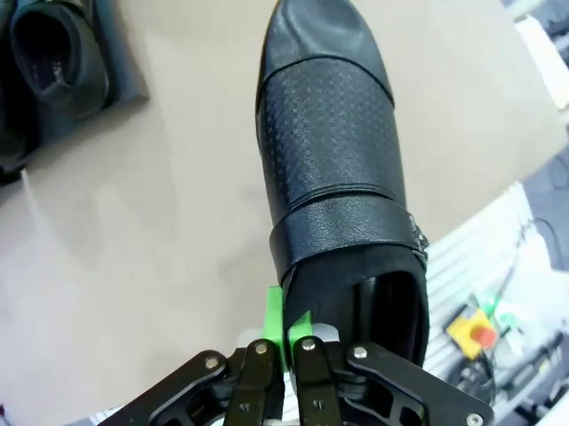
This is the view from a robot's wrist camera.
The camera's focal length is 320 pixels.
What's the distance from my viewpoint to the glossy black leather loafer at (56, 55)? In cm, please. 22.6 centimeters.
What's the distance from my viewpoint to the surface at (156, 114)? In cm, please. 37.5 centimeters.
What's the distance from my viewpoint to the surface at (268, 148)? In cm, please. 14.8 centimeters.
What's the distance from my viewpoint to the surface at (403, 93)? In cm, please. 41.4 centimeters.
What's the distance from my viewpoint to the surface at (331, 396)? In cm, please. 8.2 centimeters.
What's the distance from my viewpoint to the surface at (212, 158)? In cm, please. 38.5 centimeters.
